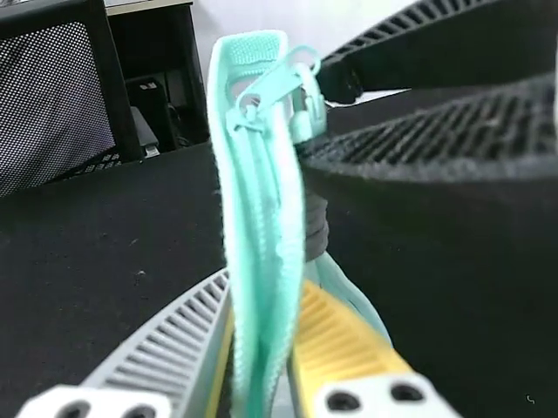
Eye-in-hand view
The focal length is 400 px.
Out of point (248, 140) and point (434, 349), which one is the farther away?
Point (434, 349).
Point (178, 266) is how far from the camera?
31.2 centimetres.
Give the depth of point (392, 108) relative to the camera.
47.9 centimetres.
If I'm looking through this camera, how far away is point (76, 185)?
39.6 centimetres.
Could you work out the distance between point (392, 108) and point (178, 266)?
32.2 centimetres.
What distance separates point (64, 18) from the camera?
54.0 centimetres.
